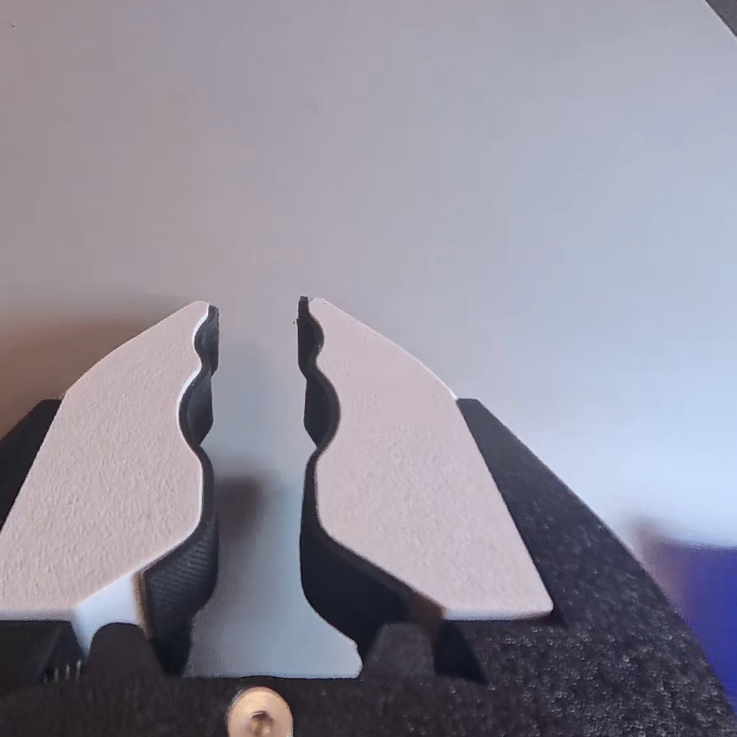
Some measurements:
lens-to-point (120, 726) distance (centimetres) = 4.7
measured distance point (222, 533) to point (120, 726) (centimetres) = 9.8
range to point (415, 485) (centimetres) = 8.2
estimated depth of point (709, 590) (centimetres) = 19.0
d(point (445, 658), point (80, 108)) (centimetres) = 18.1
